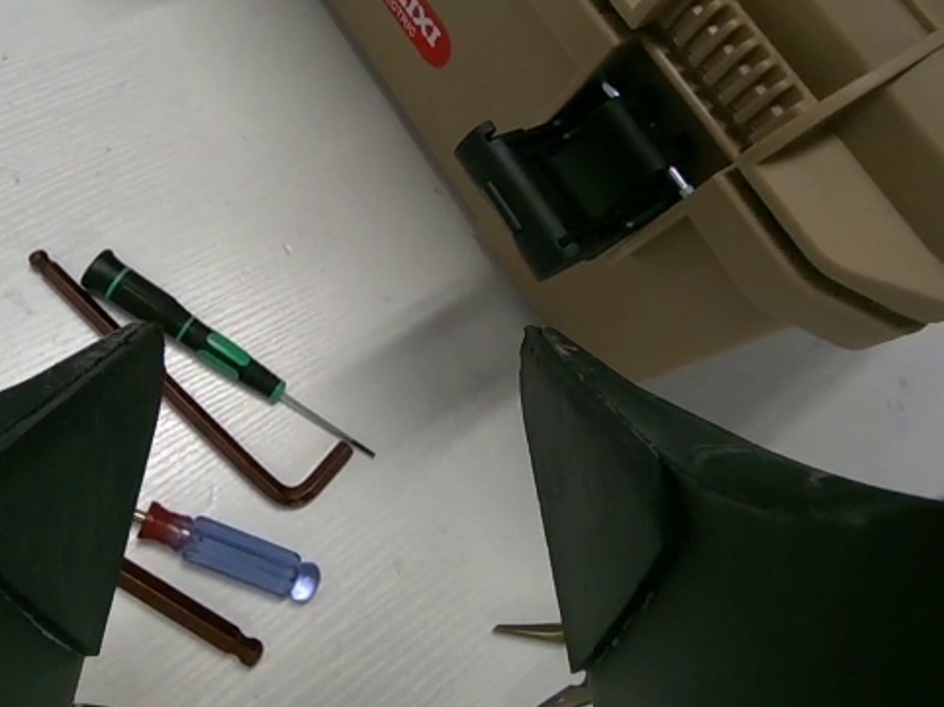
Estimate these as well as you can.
Prompt: Supposing the image were spun a quarter turn twice, would the black latch located at column 566, row 181 lie to the right or left of the red collar located at column 163, row 525?
Response: left

Prompt: If this photo were flipped upside down, would the black latch located at column 566, row 181 appear below the red collar located at column 163, row 525?
Response: yes

Prompt: Splitting the image with a vertical line between the red collar located at column 163, row 525 and the black latch located at column 566, row 181, is the red collar located at column 163, row 525 in the left or right part?
Response: left

